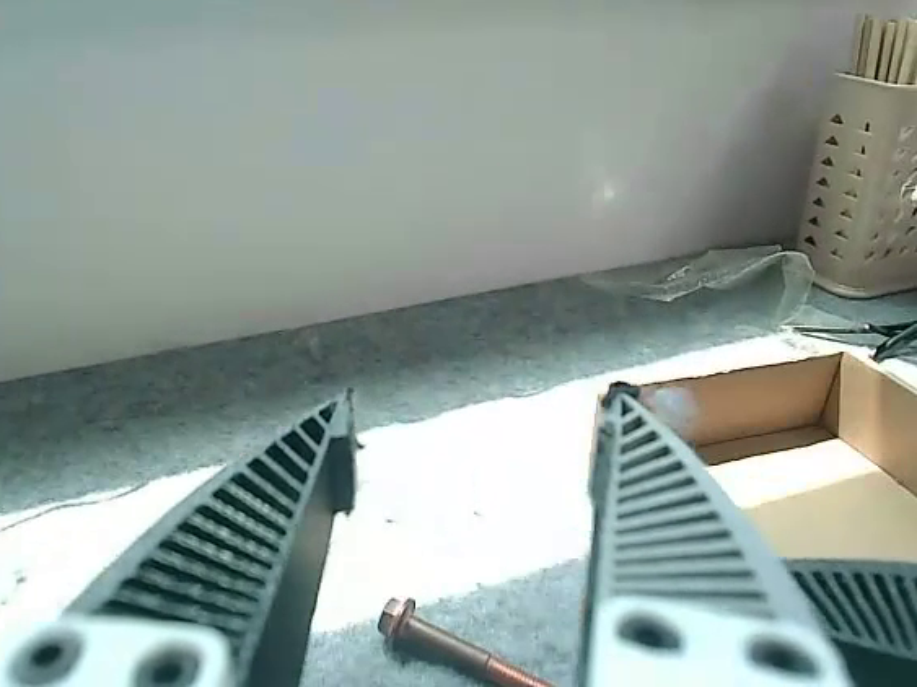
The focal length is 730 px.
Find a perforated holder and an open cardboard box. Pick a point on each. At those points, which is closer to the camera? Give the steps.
Perforated holder: pixel (867, 183), depth ≈ 54.7 cm
Open cardboard box: pixel (737, 401), depth ≈ 39.3 cm
Comparison: 39.3 < 54.7
Closer: open cardboard box
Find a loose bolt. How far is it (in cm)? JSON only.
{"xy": [453, 650], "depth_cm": 28.7}
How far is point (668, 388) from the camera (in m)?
0.38
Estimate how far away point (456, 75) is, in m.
0.50
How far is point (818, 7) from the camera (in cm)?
58.9
